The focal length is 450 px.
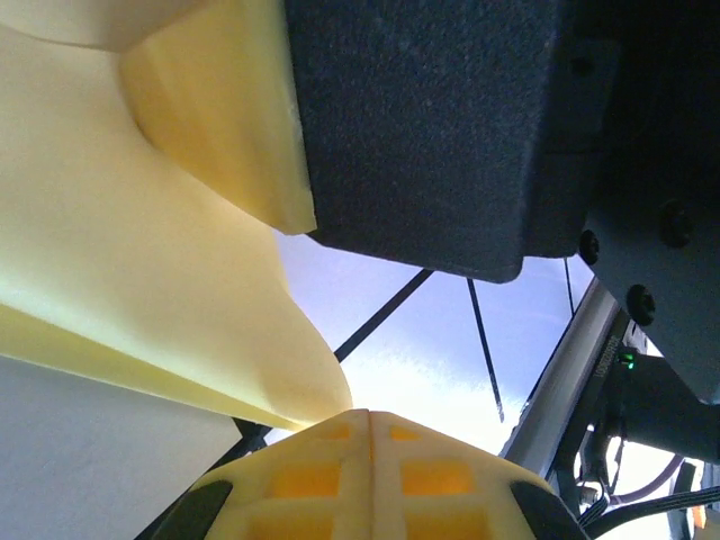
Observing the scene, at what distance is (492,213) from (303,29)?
0.113ft

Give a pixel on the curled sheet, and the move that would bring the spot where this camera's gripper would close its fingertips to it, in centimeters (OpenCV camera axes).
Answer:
(135,259), offset (-4.1, -3.7, -1.5)

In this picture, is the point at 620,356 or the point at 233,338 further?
the point at 620,356

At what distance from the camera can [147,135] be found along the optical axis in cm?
7.9

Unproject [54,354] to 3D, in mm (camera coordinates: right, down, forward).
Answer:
(-48, 13, 70)

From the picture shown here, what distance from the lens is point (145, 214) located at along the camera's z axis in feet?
0.263

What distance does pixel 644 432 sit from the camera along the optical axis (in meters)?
0.282

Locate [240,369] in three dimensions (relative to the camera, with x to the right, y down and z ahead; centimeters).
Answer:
(-2.5, 2.1, 9.5)

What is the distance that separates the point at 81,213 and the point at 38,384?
2.8 cm

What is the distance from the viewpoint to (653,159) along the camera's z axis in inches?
2.46

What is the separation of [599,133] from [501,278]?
0.026 meters

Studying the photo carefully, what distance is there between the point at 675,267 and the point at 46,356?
9.4 cm

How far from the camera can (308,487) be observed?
72 millimetres

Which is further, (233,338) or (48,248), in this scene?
(233,338)

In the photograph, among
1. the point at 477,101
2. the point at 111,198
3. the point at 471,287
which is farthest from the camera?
the point at 471,287

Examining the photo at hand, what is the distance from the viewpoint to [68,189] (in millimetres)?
71

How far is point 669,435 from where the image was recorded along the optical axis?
0.273m

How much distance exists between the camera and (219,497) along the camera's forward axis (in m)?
0.060
